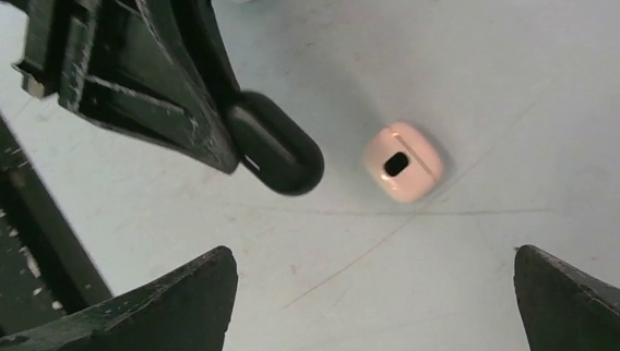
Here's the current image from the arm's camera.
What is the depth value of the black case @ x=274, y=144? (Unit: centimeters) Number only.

24.9

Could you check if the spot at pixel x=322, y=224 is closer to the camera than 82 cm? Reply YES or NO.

YES

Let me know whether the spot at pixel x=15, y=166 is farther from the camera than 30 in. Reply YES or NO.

NO

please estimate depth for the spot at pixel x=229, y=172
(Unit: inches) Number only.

10.2

